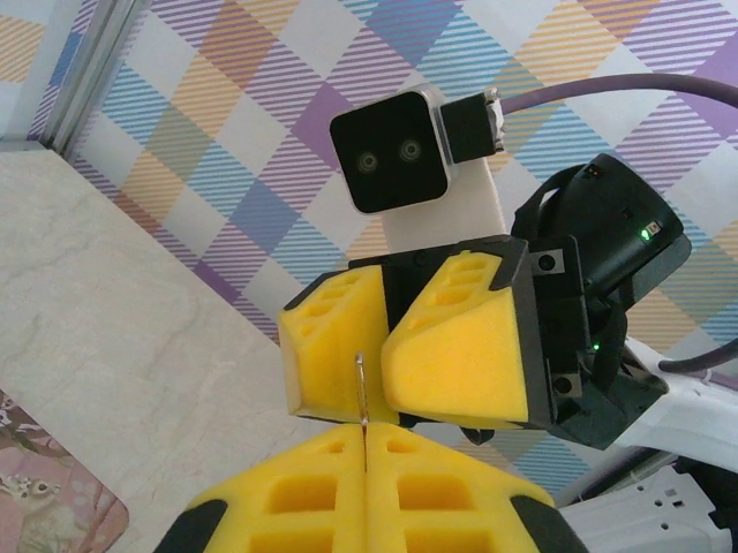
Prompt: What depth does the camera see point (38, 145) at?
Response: 69.4 centimetres

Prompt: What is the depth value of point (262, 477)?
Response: 6.9 centimetres

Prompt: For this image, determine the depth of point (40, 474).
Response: 29.2 centimetres

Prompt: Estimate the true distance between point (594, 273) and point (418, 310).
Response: 14.0 centimetres

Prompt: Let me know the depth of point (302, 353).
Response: 11.2 centimetres

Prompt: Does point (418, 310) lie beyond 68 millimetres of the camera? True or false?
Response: true

